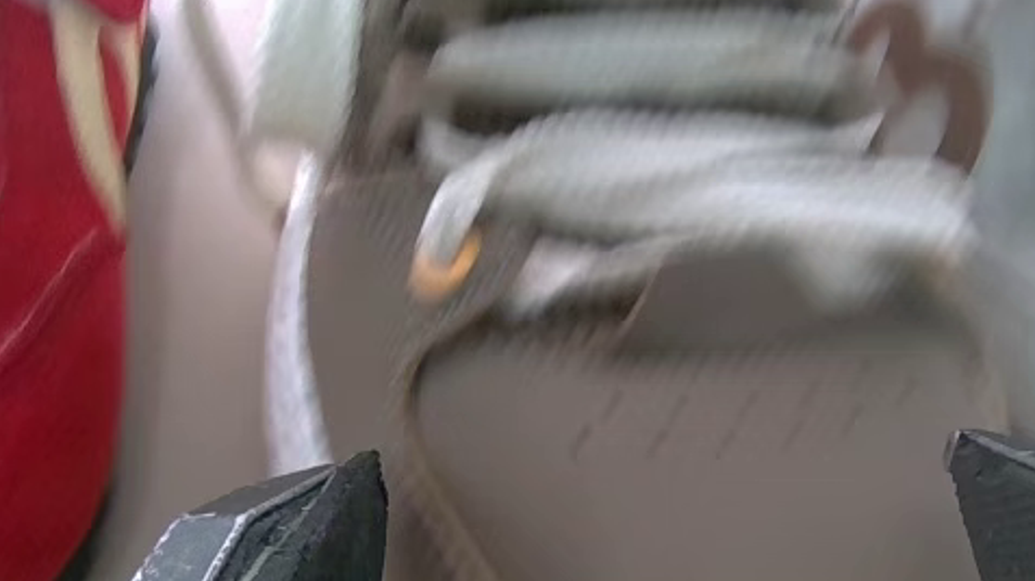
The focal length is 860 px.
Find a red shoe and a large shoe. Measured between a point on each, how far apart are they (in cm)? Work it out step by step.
Red shoe: pixel (16, 3), depth: about 12.4 cm
Large shoe: pixel (604, 274), depth: about 9.9 cm
Difference in the image plane: about 9.7 cm
Depth difference = 12.4 - 9.9 = 2.5 cm
Distance = sqrt(difference in the image plane^2 + depth difference^2) = sqrt(9.7^2 + 2.5^2) = 10.0 cm
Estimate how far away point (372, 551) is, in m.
0.09
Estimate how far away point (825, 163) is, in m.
0.11
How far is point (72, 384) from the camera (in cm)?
12.7
